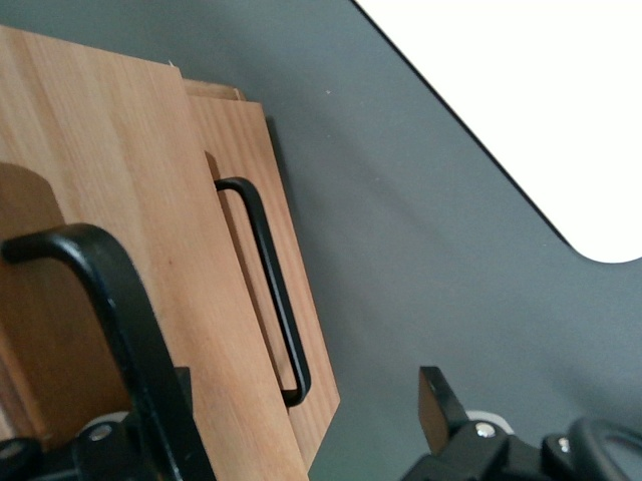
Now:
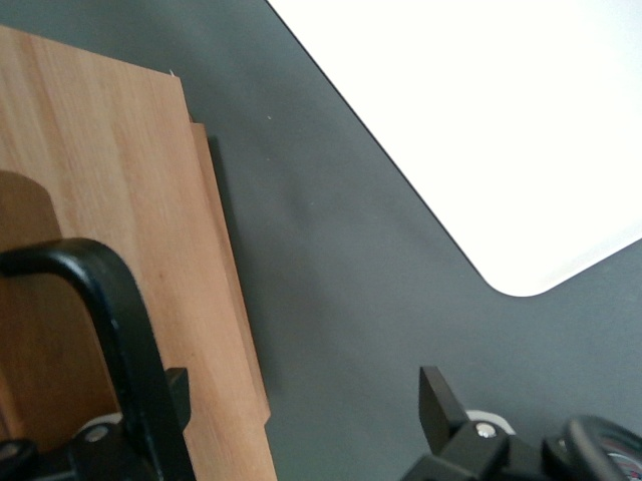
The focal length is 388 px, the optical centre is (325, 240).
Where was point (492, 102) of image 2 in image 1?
[578, 52]
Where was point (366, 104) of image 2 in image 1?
[435, 68]
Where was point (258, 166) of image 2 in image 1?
[318, 144]
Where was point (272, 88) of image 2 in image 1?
[331, 60]
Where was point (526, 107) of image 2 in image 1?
[620, 53]
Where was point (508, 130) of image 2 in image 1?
[597, 82]
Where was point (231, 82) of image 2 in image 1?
[287, 58]
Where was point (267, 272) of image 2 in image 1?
[331, 254]
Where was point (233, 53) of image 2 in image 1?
[288, 27]
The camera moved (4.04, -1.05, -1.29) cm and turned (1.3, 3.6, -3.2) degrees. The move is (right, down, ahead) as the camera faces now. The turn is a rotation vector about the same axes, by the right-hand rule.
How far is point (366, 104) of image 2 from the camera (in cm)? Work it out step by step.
In image 1: (435, 68)
Lens distortion: small
Without the rotation = (435, 68) rotated by (-1.3, -3.6, 3.2) degrees = (417, 87)
Shift in x = 417 - 366 = 51 px
Pixels from centre = 417 - 325 = 92 px
Depth = (focal length * move right - pixels from centre * move ahead) / shift = (388 * 4.04 - 92 * (-1.29)) / 51 = (1567.52 - (-118.68)) / 51 = 1686.2 / 51 = 33.1 cm
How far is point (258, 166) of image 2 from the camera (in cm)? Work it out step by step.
In image 1: (318, 144)
Lens distortion: small
Without the rotation = (318, 144) rotated by (-1.3, -3.6, 3.2) degrees = (299, 152)
Shift in x = 299 - 258 = 41 px
Pixels from centre = 299 - 325 = -26 px
Depth = (focal length * move right - pixels from centre * move ahead) / shift = (388 * 4.04 - (-26) * (-1.29)) / 41 = (1567.52 - 33.54) / 41 = 1533.98 / 41 = 37.4 cm
